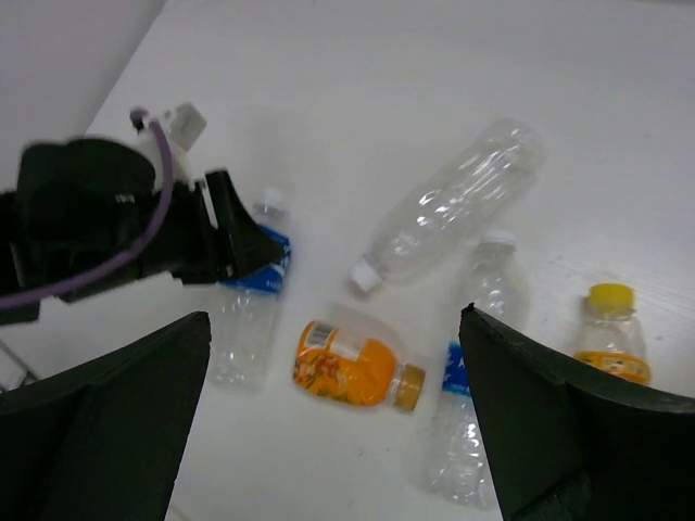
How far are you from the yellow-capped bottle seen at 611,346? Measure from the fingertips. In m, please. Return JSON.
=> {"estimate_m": 0.272}
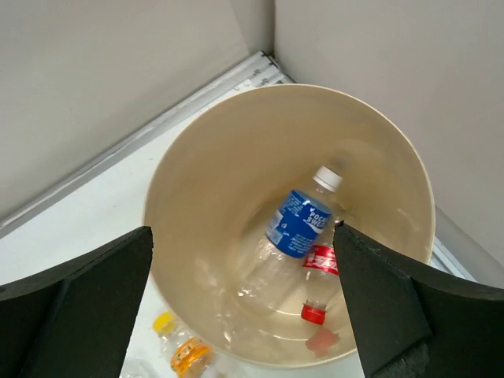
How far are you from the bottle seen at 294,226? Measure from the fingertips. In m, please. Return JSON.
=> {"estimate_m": 0.237}
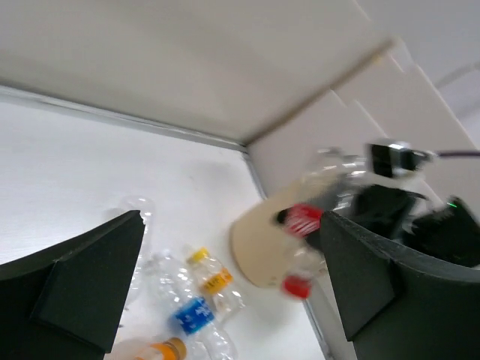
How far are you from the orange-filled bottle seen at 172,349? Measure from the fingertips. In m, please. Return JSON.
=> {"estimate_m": 0.389}
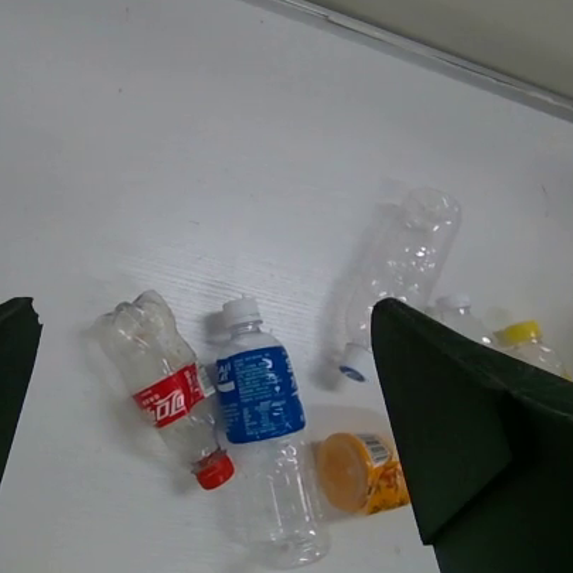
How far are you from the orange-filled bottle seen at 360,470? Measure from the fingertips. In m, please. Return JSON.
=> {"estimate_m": 0.353}
